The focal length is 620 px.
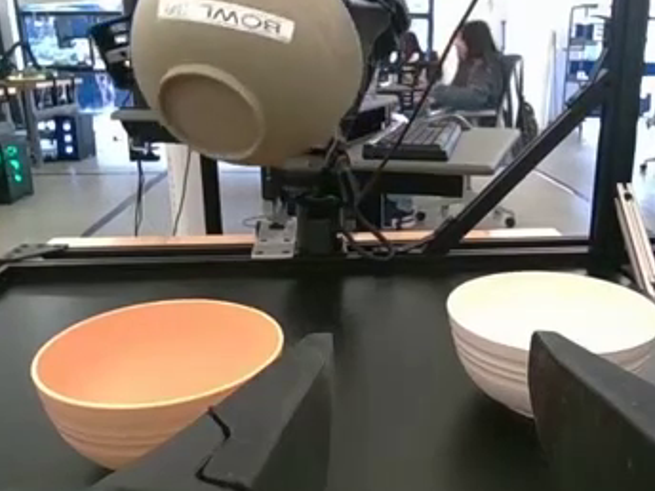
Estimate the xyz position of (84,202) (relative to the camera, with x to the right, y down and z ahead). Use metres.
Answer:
(-1.872, -0.331, 4.950)

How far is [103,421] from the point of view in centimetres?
33.2

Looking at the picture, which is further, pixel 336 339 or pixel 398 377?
pixel 336 339

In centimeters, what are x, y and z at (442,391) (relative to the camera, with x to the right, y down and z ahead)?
(9.2, 11.6, 48.4)

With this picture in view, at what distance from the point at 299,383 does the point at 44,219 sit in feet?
16.09

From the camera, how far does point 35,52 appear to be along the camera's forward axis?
5370 mm

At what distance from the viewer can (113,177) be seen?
5.57 meters

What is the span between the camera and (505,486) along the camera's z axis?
0.37 metres

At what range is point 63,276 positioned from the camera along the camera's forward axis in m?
0.77

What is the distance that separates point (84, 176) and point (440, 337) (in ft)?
18.52

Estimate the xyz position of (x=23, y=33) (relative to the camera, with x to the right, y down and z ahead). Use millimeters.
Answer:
(-2481, -1743, 5281)

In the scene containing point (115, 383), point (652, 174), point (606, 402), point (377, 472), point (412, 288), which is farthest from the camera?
point (652, 174)

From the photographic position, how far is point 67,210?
477.1 cm

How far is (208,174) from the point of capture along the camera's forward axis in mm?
1819

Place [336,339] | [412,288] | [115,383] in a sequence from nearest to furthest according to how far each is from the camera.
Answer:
[115,383], [336,339], [412,288]

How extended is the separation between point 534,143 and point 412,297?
26.1 cm

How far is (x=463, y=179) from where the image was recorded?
116.6cm

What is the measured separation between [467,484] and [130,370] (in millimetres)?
246

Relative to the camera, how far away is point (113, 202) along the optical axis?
4966 millimetres

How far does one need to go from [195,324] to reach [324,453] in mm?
381

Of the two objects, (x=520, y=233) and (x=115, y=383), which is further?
(x=520, y=233)

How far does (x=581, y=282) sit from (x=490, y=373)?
13.9cm
